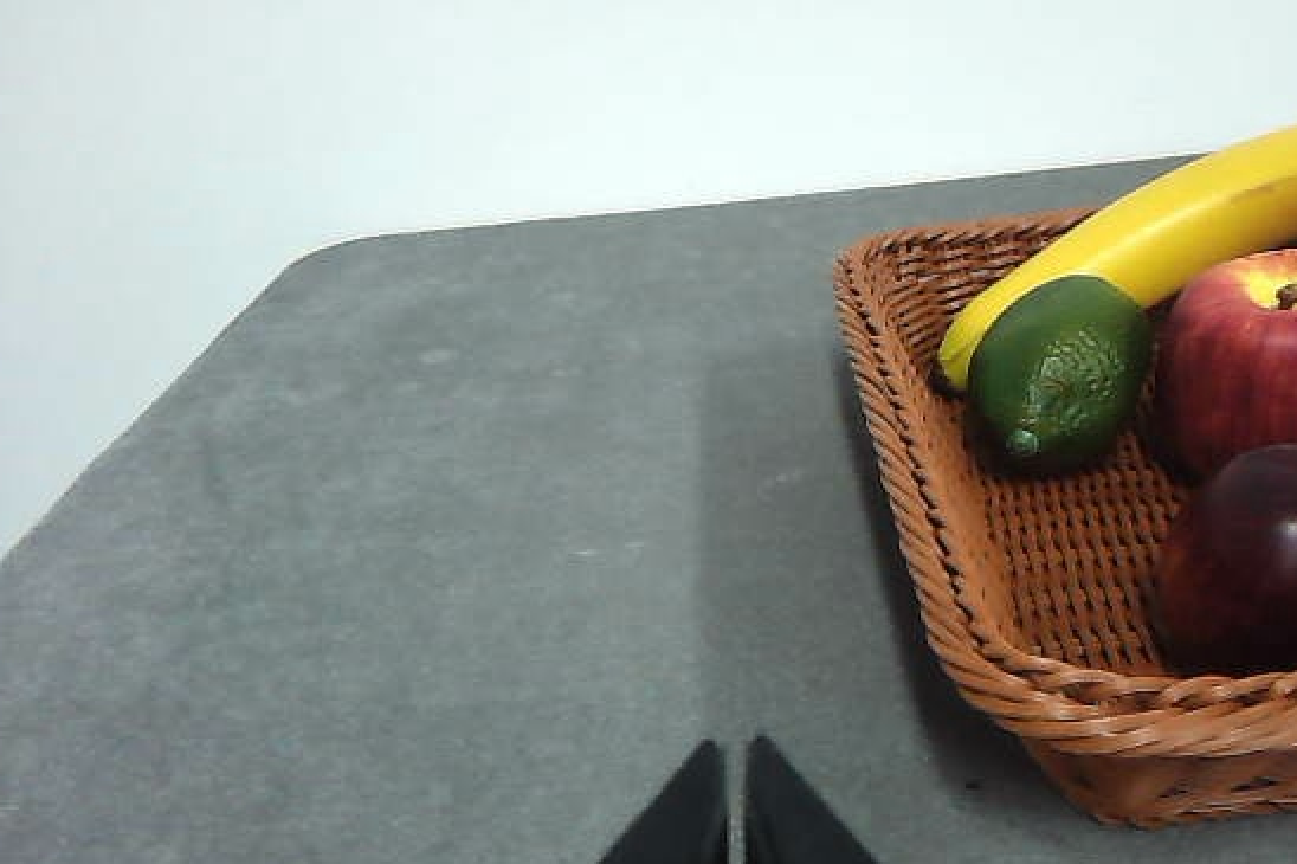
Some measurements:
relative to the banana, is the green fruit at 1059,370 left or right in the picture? left
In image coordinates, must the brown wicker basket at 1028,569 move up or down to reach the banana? up
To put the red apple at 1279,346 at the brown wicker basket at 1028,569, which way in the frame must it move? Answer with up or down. down
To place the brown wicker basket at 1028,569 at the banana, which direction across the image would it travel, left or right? right
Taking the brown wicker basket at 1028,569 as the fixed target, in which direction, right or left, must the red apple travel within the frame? left
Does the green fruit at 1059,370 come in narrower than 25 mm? No.
